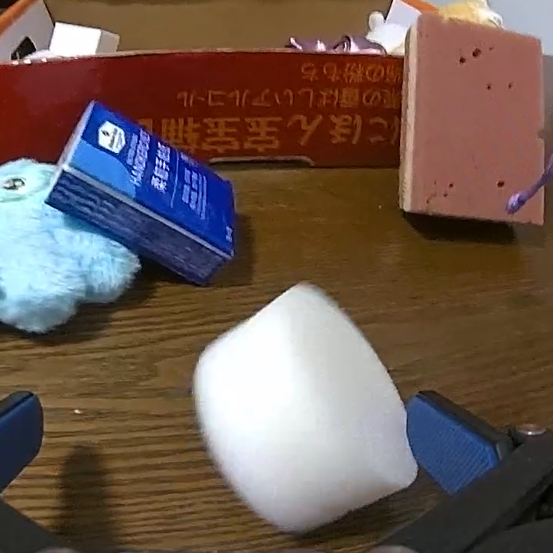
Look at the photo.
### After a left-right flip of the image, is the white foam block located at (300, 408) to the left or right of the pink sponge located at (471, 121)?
right

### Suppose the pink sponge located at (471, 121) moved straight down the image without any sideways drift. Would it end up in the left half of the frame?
no

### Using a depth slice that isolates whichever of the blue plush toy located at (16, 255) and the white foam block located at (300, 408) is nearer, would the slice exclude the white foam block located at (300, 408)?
no

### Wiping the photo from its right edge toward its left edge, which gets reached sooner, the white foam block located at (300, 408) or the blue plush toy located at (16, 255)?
the white foam block

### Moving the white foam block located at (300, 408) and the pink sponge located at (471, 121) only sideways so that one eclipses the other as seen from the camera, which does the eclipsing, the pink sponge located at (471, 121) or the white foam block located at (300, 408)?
the white foam block

